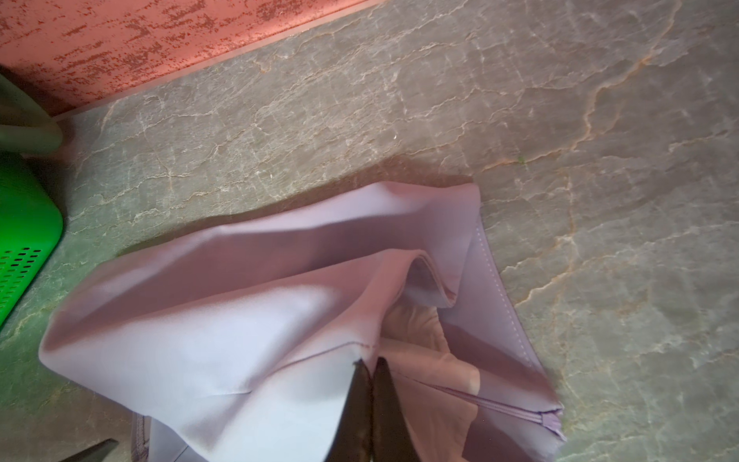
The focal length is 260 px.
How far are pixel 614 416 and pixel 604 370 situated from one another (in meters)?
0.03

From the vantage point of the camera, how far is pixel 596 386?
0.18 meters

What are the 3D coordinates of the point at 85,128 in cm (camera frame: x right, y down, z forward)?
(-40.0, -13.4, 36.4)

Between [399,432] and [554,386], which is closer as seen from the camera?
[399,432]

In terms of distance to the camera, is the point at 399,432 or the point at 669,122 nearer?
the point at 399,432

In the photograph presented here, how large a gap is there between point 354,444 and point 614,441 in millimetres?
214

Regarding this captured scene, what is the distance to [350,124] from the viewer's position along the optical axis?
0.848ft

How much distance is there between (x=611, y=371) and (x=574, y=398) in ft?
0.10

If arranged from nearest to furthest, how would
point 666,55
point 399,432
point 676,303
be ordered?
point 399,432 → point 676,303 → point 666,55

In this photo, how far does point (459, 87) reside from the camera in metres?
0.24

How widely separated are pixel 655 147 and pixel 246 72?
1.270 feet

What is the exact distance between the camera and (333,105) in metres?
0.27

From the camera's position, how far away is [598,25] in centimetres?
21.4

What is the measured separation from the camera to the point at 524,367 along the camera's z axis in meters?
0.19

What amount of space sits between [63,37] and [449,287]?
49.5cm

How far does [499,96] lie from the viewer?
0.741 feet

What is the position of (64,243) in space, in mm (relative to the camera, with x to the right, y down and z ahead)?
(-395, 16, 337)

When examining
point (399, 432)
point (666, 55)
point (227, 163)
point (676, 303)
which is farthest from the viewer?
point (227, 163)

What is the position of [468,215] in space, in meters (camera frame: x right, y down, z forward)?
(0.079, -0.012, 0.212)

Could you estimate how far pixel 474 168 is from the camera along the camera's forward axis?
22.2 cm

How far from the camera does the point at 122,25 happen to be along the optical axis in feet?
0.96

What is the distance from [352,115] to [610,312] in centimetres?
25.4
